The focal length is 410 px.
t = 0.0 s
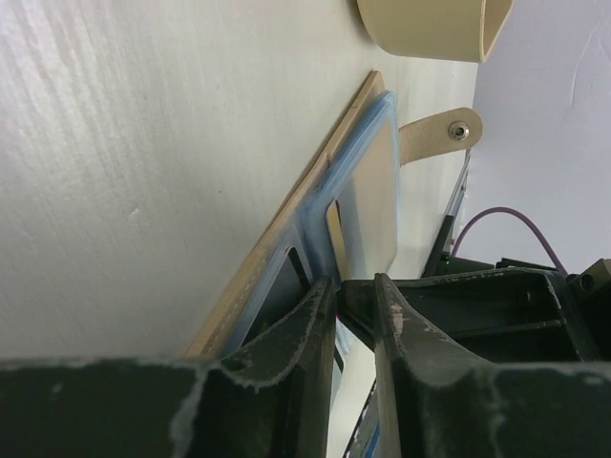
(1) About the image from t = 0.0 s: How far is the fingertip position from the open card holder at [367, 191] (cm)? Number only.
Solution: 3.7
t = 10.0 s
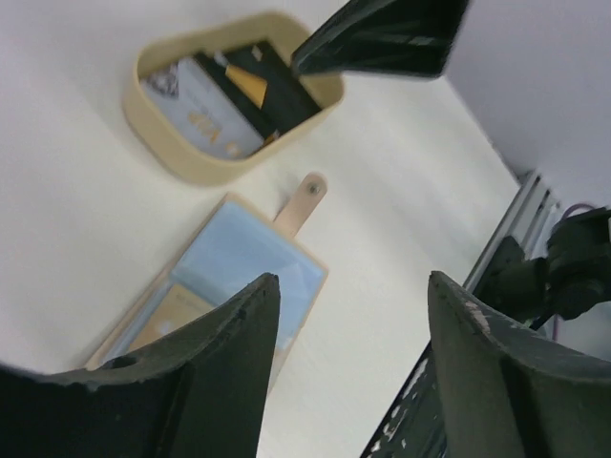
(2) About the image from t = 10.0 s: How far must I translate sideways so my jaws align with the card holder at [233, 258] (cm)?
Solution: left 8.5
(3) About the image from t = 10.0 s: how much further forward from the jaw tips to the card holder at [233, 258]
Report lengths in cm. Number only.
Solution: 8.9
